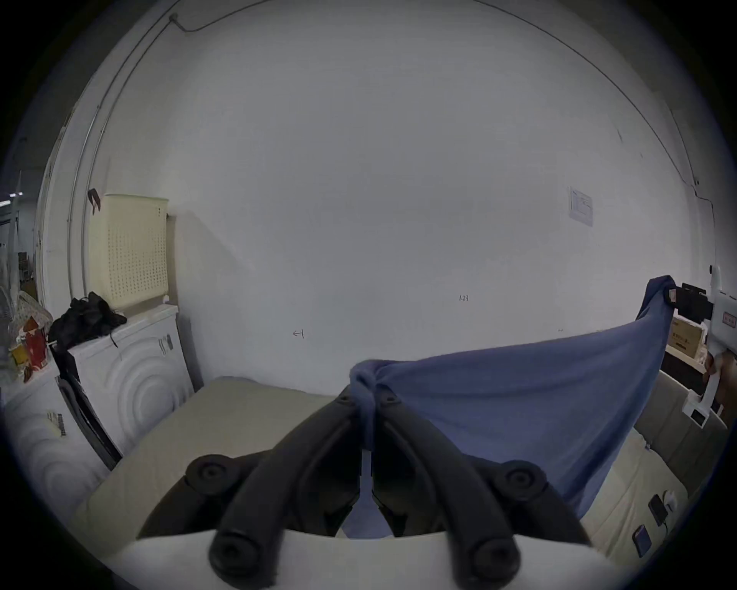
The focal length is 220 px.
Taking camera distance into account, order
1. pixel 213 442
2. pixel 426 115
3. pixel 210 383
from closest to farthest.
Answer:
pixel 213 442 < pixel 426 115 < pixel 210 383

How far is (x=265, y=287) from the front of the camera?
816mm

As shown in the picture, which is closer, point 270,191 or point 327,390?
point 270,191

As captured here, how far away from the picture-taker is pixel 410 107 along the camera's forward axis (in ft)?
2.111

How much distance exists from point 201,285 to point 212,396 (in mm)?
503

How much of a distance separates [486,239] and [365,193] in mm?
496

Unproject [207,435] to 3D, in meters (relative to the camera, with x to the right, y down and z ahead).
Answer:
(-0.550, 0.474, 0.507)

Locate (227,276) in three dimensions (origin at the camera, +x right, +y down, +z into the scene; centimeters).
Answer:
(-61.0, -8.5, 81.3)

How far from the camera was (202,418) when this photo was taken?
22.23 inches

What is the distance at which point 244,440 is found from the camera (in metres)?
0.542

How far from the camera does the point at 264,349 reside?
0.872m

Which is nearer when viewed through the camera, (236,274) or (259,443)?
(259,443)

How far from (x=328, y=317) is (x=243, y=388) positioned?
51.6 cm

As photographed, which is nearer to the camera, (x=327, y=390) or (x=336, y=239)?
(x=336, y=239)

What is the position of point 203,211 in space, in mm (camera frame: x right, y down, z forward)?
(-753, -383, 755)

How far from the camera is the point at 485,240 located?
0.750 metres

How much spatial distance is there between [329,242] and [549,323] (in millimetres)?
1071

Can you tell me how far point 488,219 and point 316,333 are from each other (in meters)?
0.816

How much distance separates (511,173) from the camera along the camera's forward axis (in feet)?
2.244

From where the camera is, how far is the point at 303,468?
0.049 meters

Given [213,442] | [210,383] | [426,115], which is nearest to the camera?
[213,442]

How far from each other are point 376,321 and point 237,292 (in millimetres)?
606

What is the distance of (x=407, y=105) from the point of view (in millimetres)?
642
